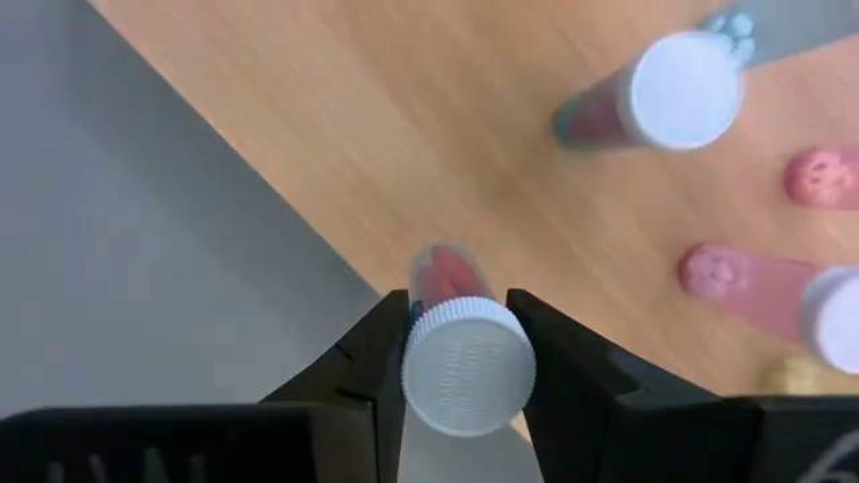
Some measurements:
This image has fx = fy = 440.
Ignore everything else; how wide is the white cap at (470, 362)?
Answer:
2.5 centimeters
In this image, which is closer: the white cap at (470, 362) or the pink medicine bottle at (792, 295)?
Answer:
the white cap
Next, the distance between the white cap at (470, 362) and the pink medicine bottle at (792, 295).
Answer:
9.9 centimeters
